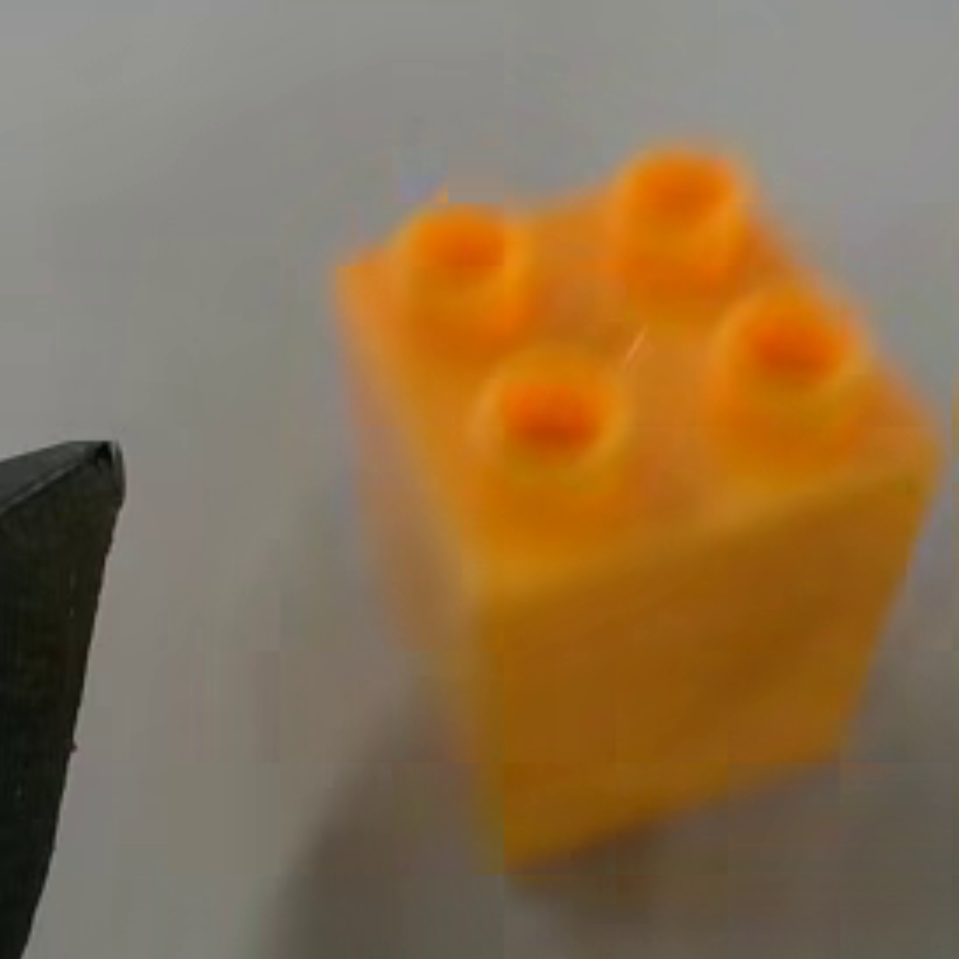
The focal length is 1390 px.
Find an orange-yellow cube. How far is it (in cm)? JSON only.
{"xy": [656, 467], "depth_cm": 9.2}
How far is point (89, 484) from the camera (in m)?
0.095
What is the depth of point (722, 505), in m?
0.088
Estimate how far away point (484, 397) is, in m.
0.092
